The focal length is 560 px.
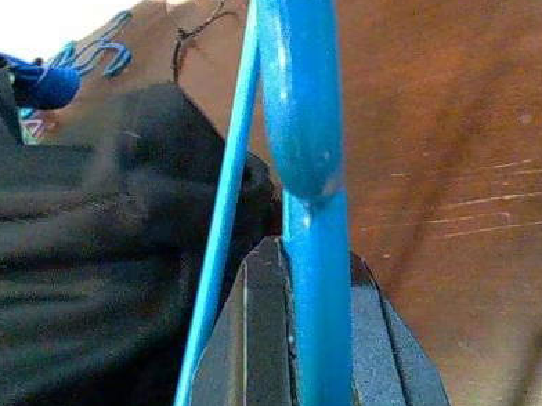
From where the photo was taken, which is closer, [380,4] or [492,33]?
[492,33]

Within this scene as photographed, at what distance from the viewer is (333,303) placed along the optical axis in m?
0.06

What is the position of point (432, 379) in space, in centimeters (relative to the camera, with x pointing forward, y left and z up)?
(7.5, -2.1, -2.3)

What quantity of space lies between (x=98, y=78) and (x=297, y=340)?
654 millimetres

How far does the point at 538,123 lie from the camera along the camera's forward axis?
0.683 feet

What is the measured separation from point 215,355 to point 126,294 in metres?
0.11

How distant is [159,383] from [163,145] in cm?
8.0

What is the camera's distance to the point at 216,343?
0.08 metres

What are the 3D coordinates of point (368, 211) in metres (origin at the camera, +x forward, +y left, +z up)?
(0.232, -0.040, -0.003)

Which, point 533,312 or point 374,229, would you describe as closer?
point 533,312

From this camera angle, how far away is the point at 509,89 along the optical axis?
8.96 inches

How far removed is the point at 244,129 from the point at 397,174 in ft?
0.35

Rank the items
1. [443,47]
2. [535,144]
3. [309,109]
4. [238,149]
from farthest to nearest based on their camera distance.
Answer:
[443,47]
[535,144]
[238,149]
[309,109]

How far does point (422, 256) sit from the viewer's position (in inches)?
7.94

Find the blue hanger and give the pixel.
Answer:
(303, 127)

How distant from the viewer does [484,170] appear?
0.21 meters

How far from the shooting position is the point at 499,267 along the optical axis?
7.14 inches

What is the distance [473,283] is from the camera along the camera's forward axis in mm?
184
